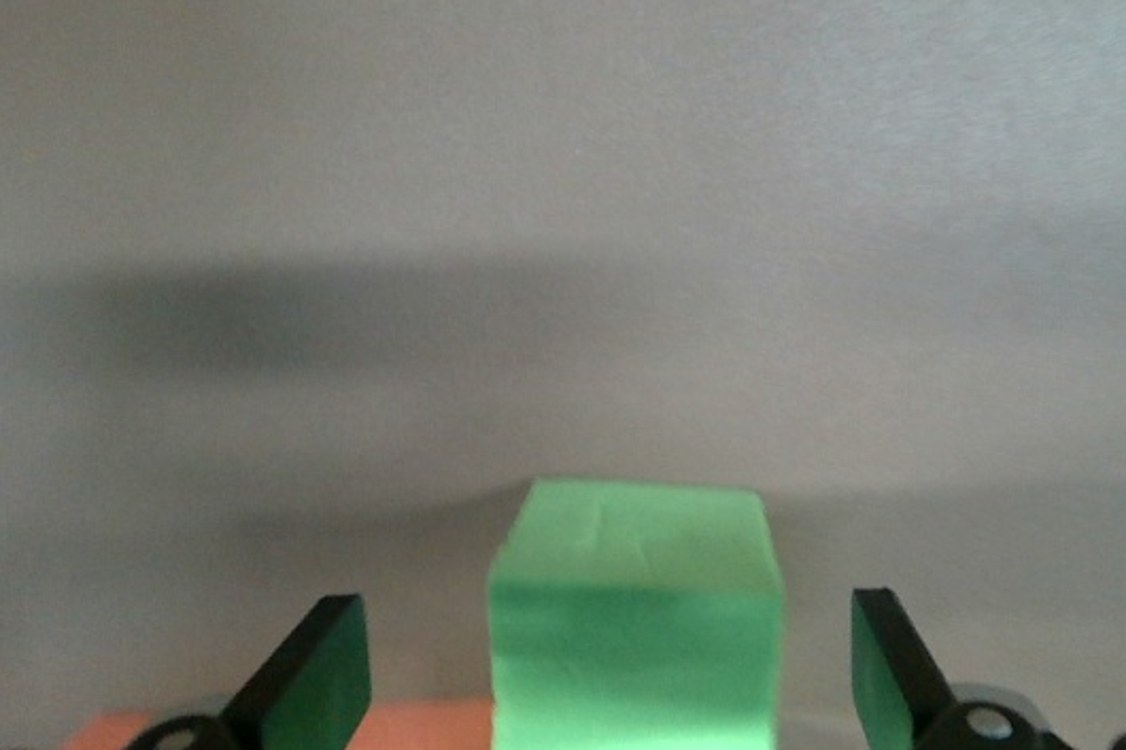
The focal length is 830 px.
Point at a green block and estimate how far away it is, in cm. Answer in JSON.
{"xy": [634, 591], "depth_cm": 16.2}
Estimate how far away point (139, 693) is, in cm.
23.9
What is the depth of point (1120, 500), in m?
0.220
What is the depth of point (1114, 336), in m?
0.214
